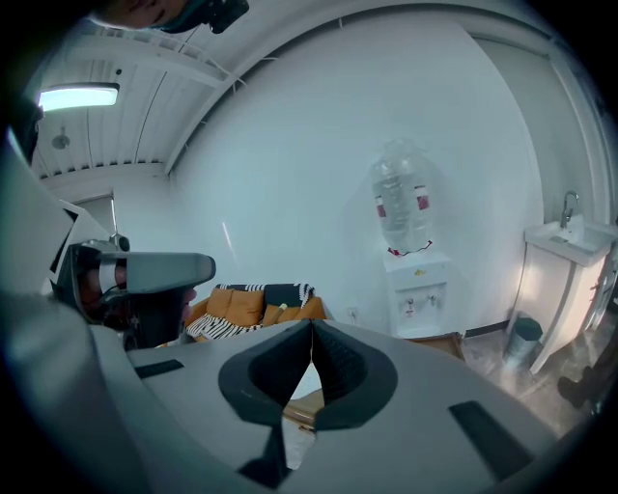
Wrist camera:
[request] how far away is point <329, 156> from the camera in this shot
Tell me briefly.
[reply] Around 84.6 cm.
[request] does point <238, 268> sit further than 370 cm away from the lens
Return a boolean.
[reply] false
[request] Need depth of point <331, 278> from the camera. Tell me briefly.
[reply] Roughly 107.8 cm.
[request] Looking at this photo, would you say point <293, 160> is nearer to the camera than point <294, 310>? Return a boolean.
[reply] true
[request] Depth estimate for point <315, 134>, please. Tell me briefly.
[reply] Depth: 83.9 cm.
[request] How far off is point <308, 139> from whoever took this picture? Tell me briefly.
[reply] Around 86.7 cm.
